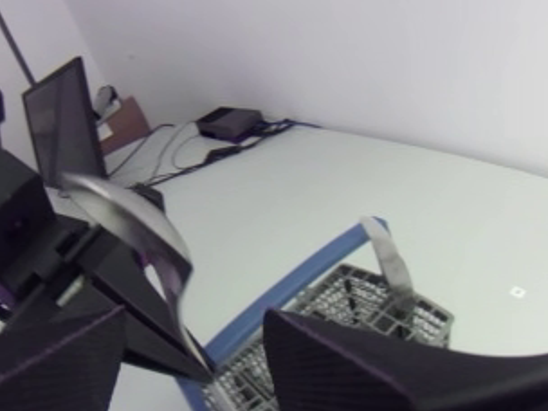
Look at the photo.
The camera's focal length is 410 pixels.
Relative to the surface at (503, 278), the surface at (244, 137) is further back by 0.70 metres.
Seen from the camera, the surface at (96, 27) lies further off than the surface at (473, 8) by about 1.54 metres.
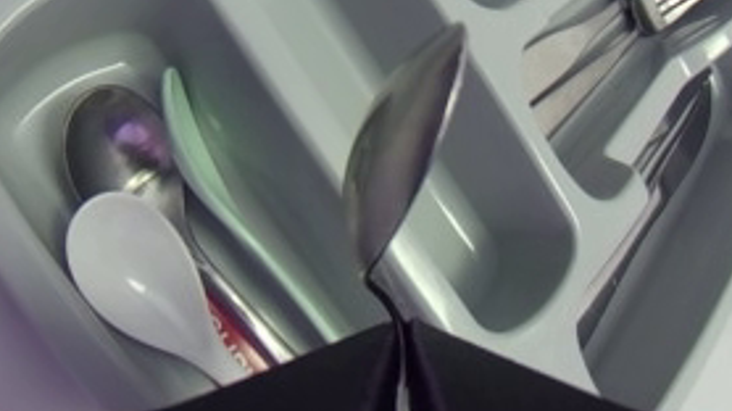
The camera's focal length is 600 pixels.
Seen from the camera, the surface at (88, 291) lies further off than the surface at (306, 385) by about 0.06 metres.
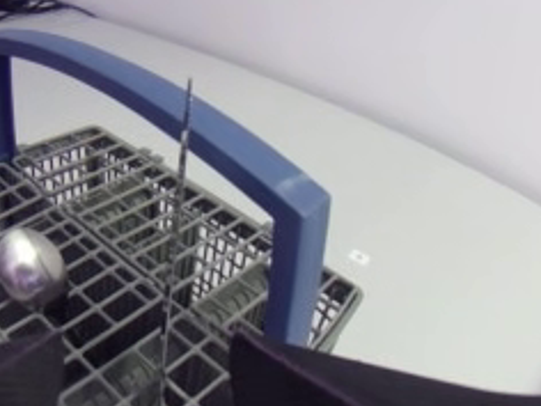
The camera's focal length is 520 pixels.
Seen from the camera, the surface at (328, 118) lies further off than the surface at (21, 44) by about 0.47 metres.
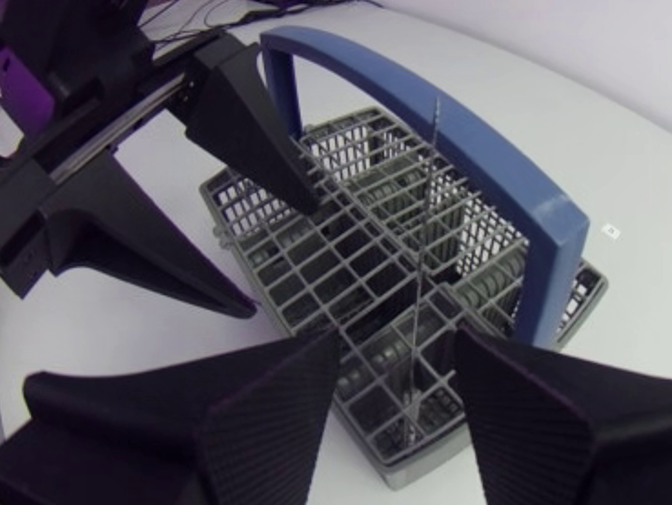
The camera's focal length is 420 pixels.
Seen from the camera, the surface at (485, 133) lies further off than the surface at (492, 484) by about 0.02 metres.
